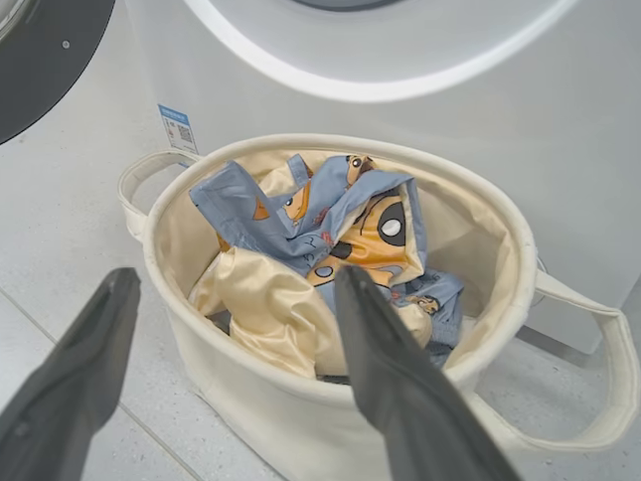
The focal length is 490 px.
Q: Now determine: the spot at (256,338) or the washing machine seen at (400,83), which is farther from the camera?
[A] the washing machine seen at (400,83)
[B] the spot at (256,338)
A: A
